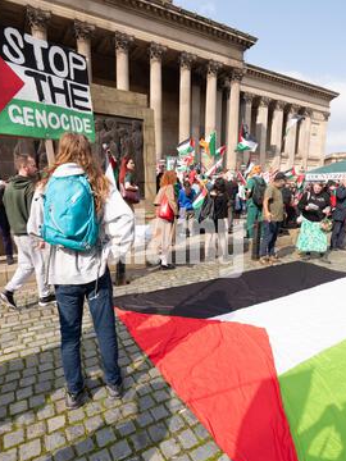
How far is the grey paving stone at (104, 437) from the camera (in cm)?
228.1
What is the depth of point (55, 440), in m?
2.23
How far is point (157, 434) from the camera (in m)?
2.34
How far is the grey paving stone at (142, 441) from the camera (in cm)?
225.2
